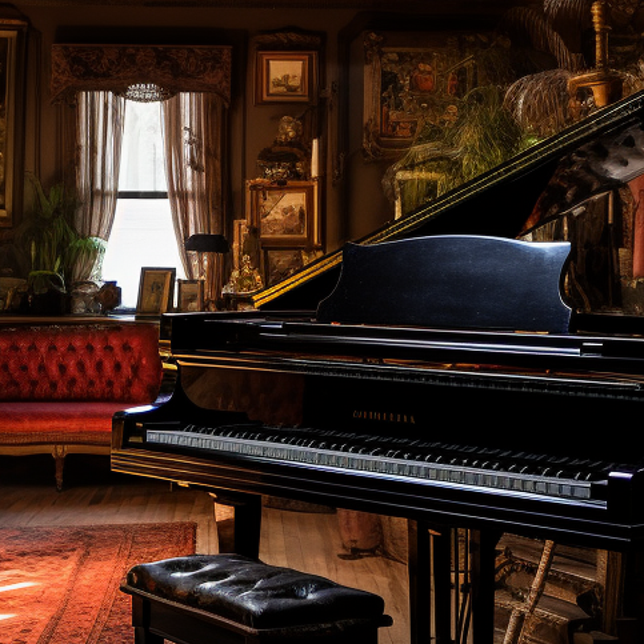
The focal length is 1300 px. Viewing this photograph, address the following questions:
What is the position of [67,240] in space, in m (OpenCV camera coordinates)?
(-1.79, -0.57, 9.14)

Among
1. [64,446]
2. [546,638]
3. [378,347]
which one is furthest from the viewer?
[64,446]

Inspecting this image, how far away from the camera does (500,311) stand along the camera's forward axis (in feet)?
11.2

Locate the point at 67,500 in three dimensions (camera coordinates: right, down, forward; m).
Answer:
(-1.57, 1.10, 8.09)

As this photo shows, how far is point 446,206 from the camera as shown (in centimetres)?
387

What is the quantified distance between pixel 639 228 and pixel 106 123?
4.70 m

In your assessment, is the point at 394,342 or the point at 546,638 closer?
the point at 394,342

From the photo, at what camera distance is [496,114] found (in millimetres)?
7883

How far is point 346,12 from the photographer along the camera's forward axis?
9.38 metres

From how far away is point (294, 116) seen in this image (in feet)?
30.7

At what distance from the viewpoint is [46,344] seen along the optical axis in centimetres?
884

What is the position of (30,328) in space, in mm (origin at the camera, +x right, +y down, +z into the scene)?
(-1989, 43, 8864)

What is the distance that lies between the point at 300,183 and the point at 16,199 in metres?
2.04

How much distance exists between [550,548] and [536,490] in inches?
65.2

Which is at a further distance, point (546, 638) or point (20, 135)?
point (20, 135)

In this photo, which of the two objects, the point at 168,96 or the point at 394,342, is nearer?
the point at 394,342

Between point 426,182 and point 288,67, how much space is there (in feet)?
5.26

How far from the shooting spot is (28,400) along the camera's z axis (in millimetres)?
8766

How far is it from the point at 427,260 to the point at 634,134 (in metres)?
0.66

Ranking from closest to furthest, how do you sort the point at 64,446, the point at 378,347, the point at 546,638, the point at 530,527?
the point at 530,527
the point at 378,347
the point at 546,638
the point at 64,446

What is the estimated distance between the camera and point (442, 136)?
828 cm

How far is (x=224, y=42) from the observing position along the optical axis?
9.29 metres

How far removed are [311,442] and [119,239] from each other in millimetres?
6402
